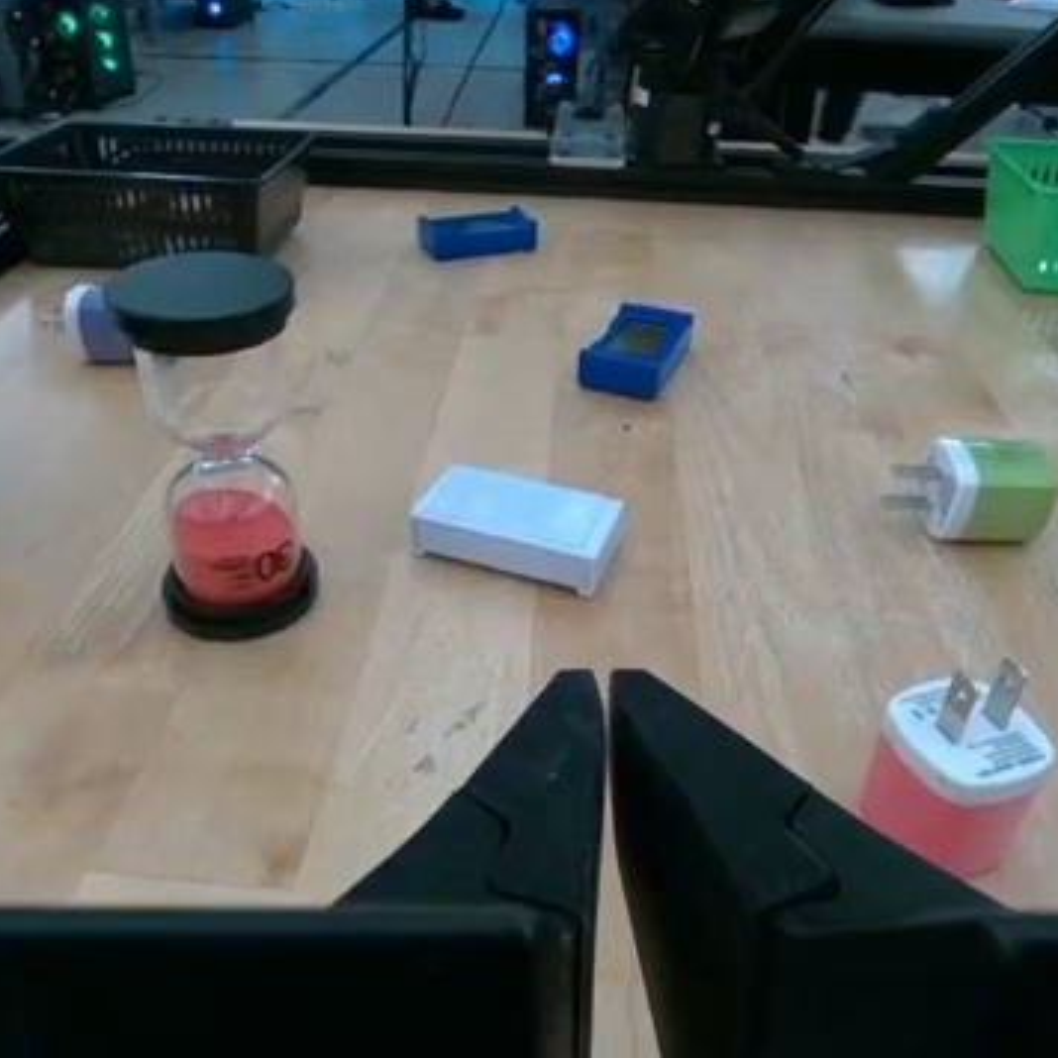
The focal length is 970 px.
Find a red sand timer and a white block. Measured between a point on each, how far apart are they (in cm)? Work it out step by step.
Red sand timer: pixel (206, 301), depth ≈ 22.8 cm
White block: pixel (515, 524), depth ≈ 29.6 cm
Gap across the image ≈ 9.0 cm
Depth gap = 29.6 − 22.8 = 6.8 cm
Total distance = √(gap across the image² + depth gap²) = √(9.0² + 6.8²) = 11.3 cm
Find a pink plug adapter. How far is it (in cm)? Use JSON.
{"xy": [964, 762], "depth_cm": 19.7}
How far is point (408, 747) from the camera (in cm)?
24.3
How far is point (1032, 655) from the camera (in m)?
0.28
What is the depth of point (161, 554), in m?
0.31
